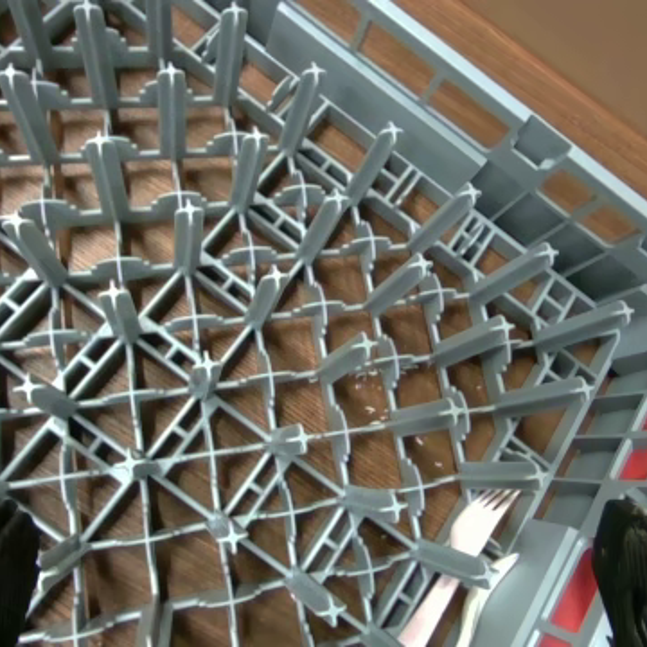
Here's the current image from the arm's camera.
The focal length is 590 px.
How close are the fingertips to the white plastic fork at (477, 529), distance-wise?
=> 26.3 cm
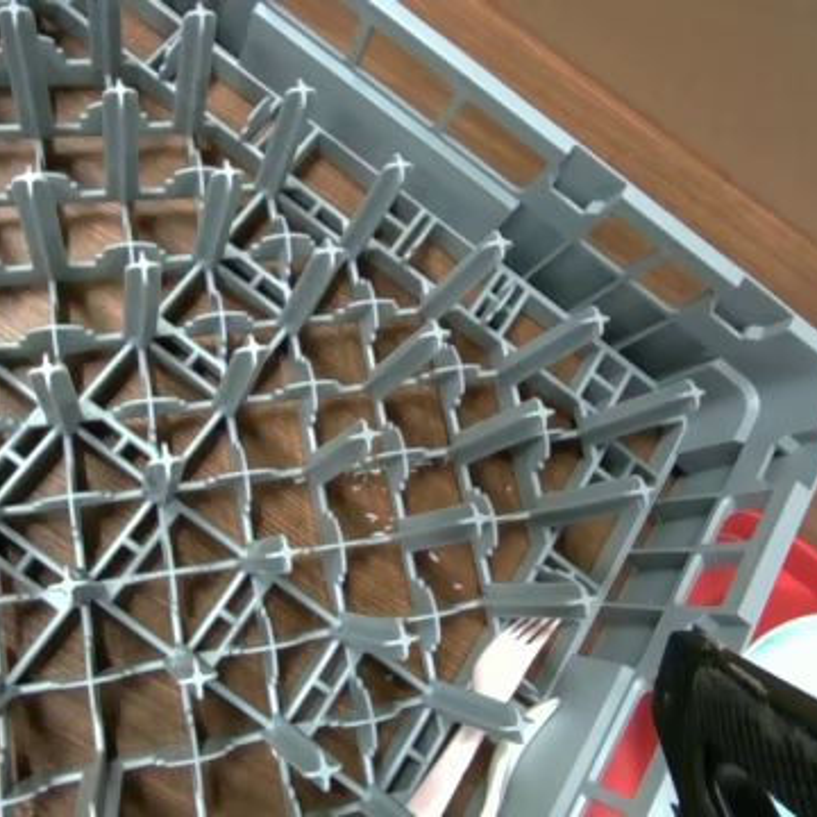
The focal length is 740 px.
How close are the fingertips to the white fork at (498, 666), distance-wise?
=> 26.3 cm
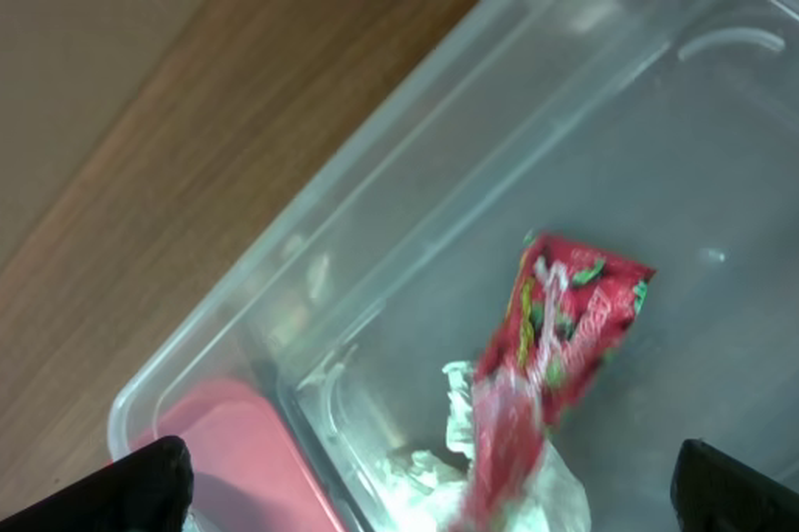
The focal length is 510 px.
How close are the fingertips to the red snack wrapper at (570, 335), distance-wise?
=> 9.5 cm
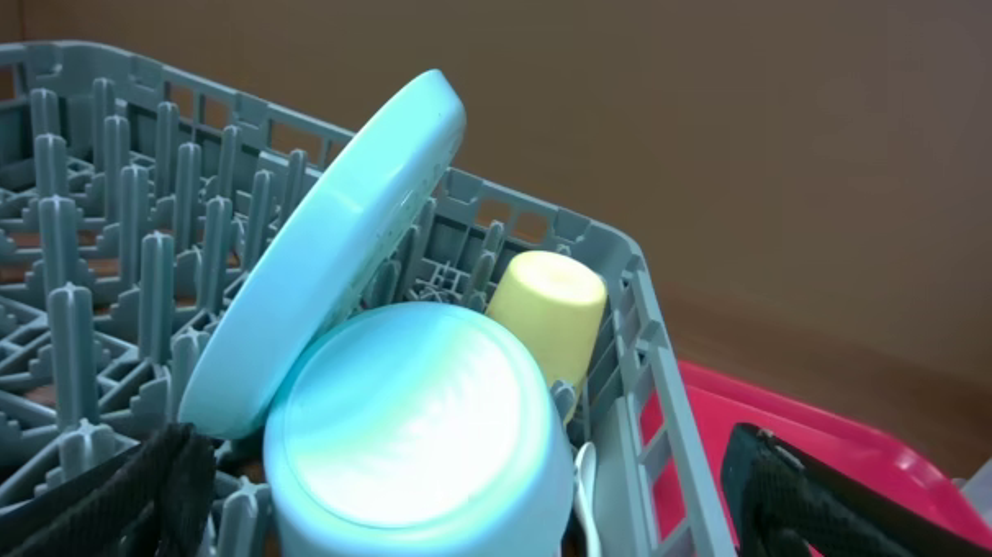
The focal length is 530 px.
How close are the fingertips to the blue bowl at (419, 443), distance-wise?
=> 7.9 cm
